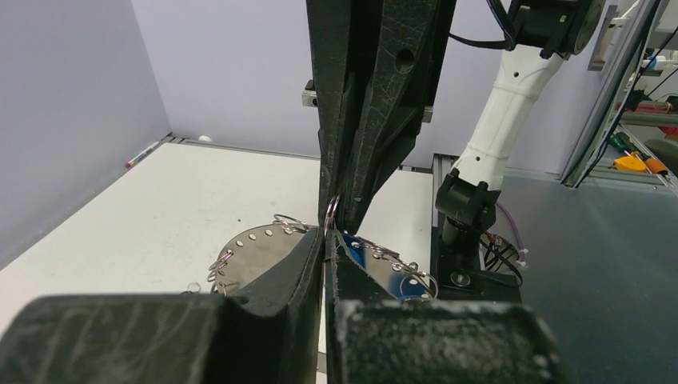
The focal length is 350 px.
**I need the depth offset of point (209, 149) relative to point (103, 38), please.**
154 mm

**I need the depth offset of point (624, 188) relative to point (365, 26), please.**
596 mm

**I need the depth offset of point (225, 26) relative to point (358, 129), please.**
626 mm

**Distance from camera to point (564, 200): does it exceed 400 mm? Yes or no?**
Yes

**How much distance lies between point (225, 26) and point (103, 38), point to point?**
260 mm

**What's the spatial distance between point (365, 26) and point (209, 149)?**
816 mm

